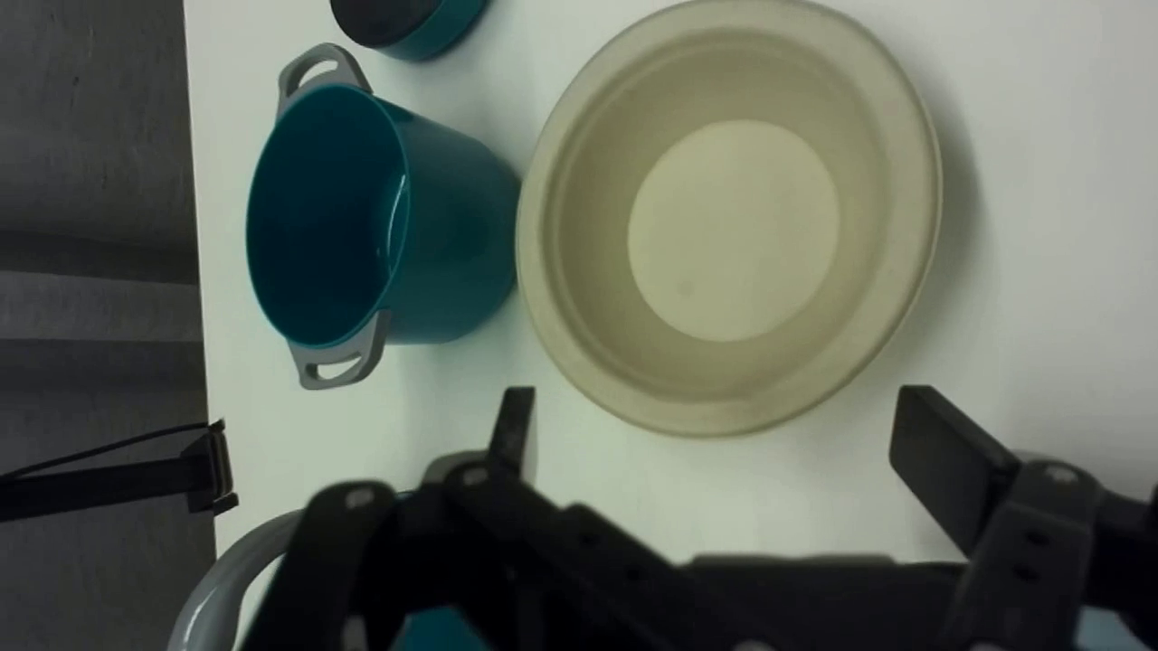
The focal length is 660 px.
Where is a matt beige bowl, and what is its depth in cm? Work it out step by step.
Position in the image: (733, 230)
Opposite edges: (518, 217), (938, 217)
Span in the image = 938 - 518 = 420 px
Real span ≈ 15.6 cm
Depth = focal length · real span / span in the image = 660 · 15.6 / 420 = 24.5 cm
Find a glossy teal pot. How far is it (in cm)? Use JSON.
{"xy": [447, 230], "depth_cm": 27.7}
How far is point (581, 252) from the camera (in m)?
0.283
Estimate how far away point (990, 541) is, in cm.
9.1
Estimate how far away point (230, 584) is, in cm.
25.8
